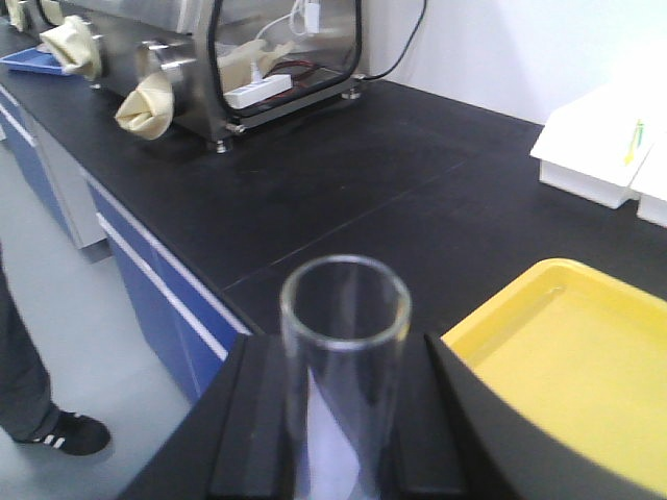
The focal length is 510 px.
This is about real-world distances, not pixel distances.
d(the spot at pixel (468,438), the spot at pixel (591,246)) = 72 cm
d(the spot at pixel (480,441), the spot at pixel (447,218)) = 74 cm
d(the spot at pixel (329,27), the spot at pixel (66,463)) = 126 cm
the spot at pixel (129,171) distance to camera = 100 cm
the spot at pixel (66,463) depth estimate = 132 cm
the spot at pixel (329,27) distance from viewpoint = 118 cm
